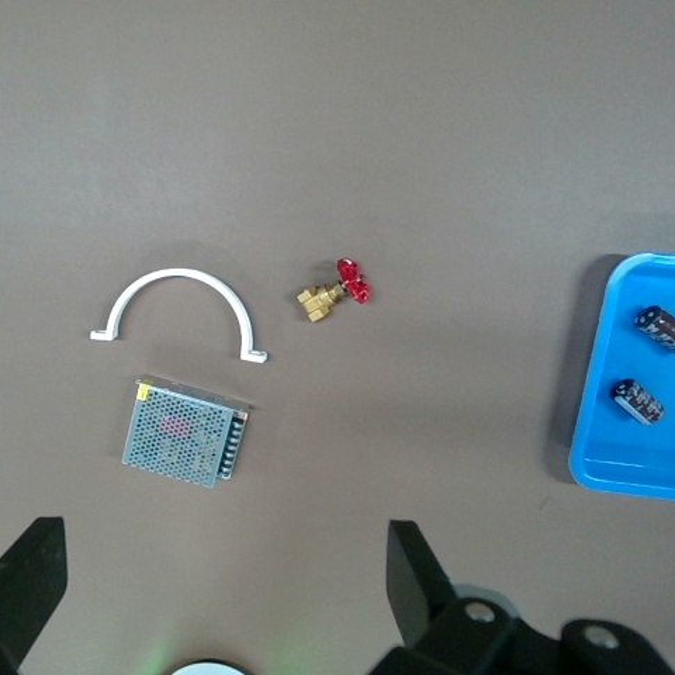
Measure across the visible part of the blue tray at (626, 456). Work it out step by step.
Real span ≈ 26.3 cm
Edge pixels: (637, 255), (637, 494)
Apparent span = 494 - 255 = 239 px
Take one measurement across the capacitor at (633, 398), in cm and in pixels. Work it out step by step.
Real span ≈ 5.6 cm
Edge pixels: (616, 383), (657, 419)
Apparent span = √((657 - 616)² + (419 - 383)²) = 55 px
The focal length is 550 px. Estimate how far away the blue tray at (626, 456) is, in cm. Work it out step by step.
Distance from the camera = focal length · real span / apparent span = 550 · 26.3 / 239 = 60.5 cm
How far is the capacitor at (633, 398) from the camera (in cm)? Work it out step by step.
Distance from the camera = focal length · real span / apparent span = 550 · 5.6 / 55 = 56.0 cm
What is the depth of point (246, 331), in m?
0.60
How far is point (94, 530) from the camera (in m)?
0.68
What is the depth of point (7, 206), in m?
0.62
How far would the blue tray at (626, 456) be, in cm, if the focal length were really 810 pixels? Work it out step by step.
Distance from the camera = focal length · real span / apparent span = 810 · 26.3 / 239 = 89.1 cm
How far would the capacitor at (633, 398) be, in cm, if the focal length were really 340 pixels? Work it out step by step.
Distance from the camera = focal length · real span / apparent span = 340 · 5.6 / 55 = 34.6 cm
